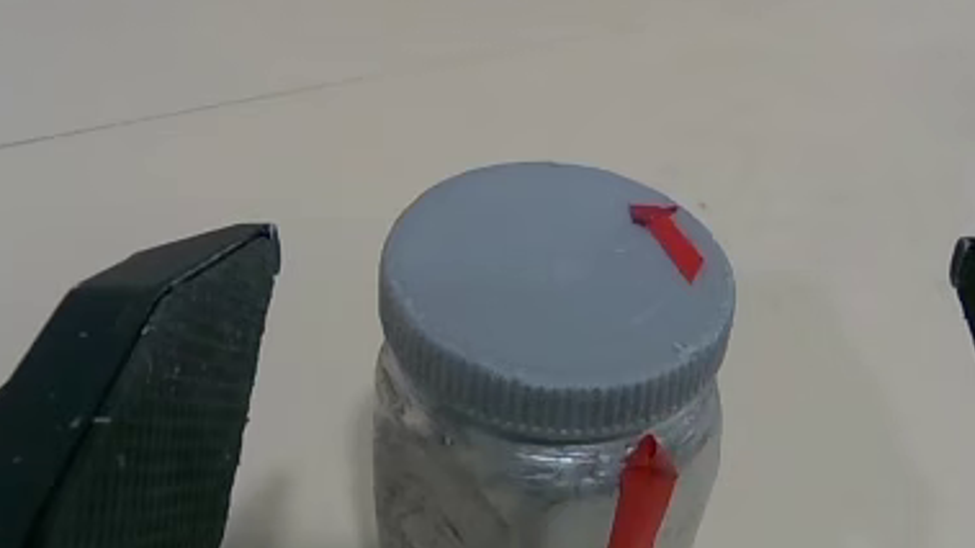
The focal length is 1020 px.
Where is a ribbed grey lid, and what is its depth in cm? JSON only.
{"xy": [538, 315], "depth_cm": 12.0}
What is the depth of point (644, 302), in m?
0.122
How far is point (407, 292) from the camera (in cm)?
12.2
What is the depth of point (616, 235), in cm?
13.3
